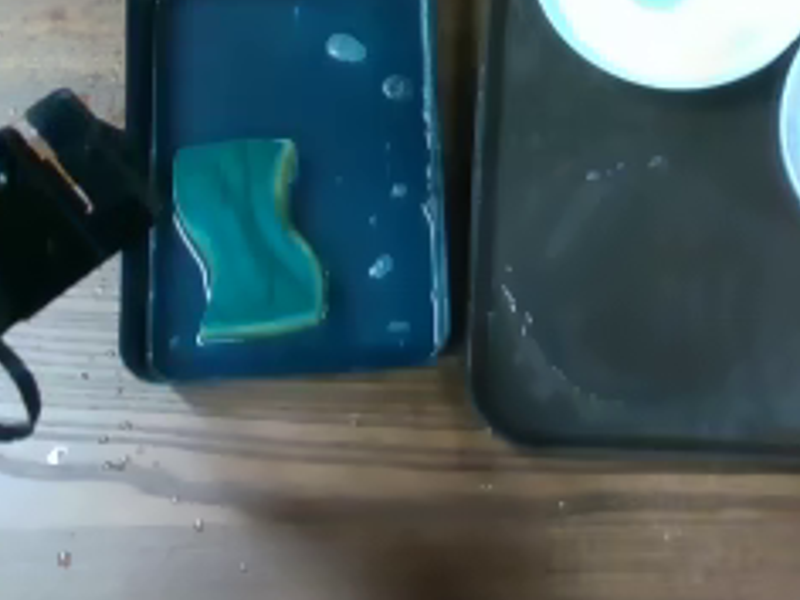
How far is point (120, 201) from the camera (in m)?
0.62
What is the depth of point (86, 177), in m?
0.62
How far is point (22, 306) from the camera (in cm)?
61.4
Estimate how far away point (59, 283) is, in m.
0.61
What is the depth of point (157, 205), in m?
0.63
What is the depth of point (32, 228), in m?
0.61
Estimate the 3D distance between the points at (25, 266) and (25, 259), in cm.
0.3
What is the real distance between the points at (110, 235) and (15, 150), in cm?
5.2
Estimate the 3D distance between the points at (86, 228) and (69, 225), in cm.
0.7
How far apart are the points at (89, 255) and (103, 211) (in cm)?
2.4
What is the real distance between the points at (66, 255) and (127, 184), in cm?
3.7
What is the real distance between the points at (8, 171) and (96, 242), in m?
0.04
